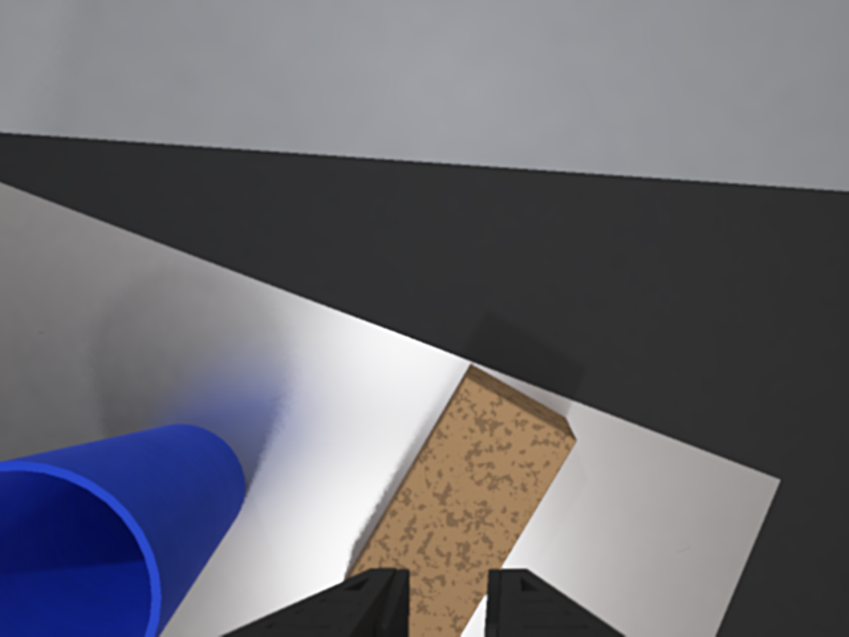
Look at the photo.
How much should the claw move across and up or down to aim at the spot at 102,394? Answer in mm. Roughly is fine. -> 190 millimeters left, then 8 millimeters up
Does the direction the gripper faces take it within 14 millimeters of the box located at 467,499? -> No
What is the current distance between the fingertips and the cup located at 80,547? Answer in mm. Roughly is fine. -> 264 millimeters
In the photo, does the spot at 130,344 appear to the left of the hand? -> Yes
